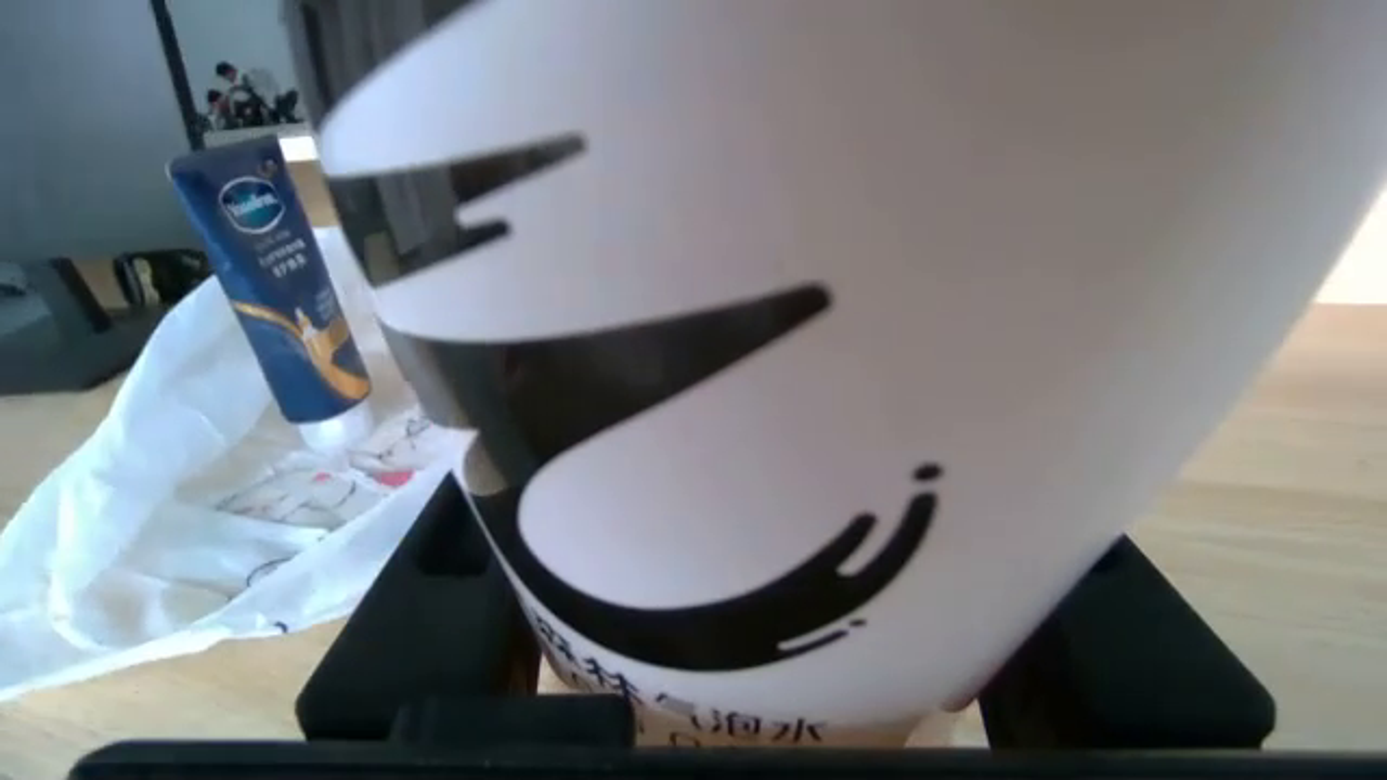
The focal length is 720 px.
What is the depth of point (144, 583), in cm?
34.2
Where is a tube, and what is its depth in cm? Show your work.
Pixel: (280, 271)
Endpoints: (219, 145), (337, 448)
Apparent span = √((337 - 219)² + (448 - 145)²) = 325 px
True span ≈ 19.3 cm
Depth = focal length × true span / apparent span = 720 × 19.3 / 325 = 42.8 cm
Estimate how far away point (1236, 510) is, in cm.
32.8
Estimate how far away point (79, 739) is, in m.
0.277
